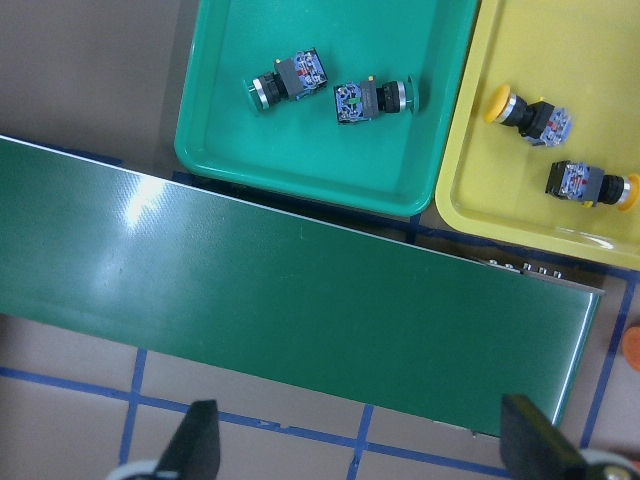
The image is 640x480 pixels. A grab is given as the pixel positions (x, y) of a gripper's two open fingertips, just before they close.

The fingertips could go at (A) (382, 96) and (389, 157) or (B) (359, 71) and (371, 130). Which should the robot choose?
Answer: B

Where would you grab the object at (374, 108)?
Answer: [[369, 68], [377, 130]]

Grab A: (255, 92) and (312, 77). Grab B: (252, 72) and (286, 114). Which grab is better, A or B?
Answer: B

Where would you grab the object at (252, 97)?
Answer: [[273, 56], [295, 113]]

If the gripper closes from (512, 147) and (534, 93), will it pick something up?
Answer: Yes

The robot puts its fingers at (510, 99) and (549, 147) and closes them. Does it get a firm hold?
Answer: No

